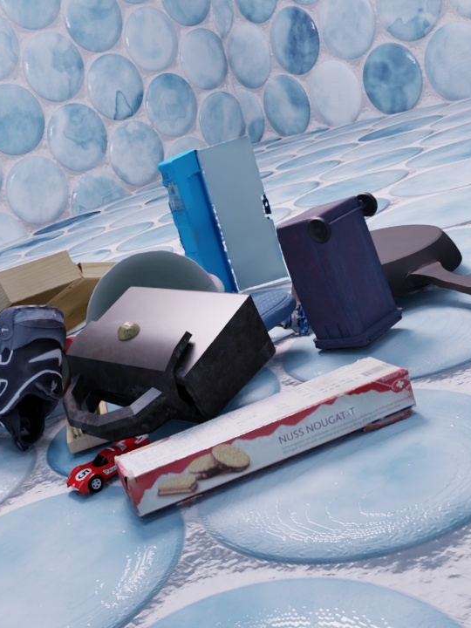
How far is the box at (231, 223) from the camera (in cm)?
126.2
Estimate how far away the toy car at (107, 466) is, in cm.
80.4
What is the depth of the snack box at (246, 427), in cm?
73.6
